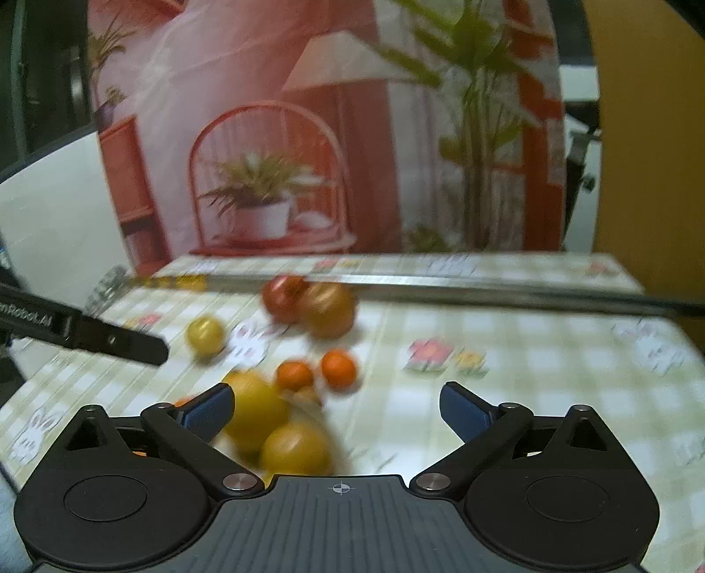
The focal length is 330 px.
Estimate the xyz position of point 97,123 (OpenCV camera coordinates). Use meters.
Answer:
(-0.744, -0.577, 0.690)

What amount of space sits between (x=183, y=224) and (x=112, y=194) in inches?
12.07

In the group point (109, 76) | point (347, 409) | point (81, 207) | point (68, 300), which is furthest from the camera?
point (68, 300)

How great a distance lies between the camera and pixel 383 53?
516mm

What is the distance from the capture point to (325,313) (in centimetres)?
33.5

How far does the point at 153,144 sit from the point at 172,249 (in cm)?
31.5

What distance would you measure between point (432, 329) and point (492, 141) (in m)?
0.478

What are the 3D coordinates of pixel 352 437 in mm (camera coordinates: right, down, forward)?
(11, 98, 247)

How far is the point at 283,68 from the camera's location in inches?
22.19

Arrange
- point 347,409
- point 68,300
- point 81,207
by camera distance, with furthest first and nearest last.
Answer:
point 68,300
point 81,207
point 347,409

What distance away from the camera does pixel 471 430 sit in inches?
4.01

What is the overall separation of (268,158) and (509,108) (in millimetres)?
540

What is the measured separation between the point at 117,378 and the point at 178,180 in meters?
0.615

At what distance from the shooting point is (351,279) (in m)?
0.425

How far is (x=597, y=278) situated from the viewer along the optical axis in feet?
1.270

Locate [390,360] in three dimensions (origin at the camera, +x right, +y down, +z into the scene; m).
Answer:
(0.050, 0.048, 0.319)

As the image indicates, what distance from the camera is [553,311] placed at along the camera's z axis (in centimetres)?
33.7

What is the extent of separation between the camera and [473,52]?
1.550 ft

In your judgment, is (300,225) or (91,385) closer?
(91,385)

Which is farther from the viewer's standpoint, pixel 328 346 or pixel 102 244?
pixel 102 244

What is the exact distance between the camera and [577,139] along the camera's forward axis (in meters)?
0.656

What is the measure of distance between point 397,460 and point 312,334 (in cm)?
17.2
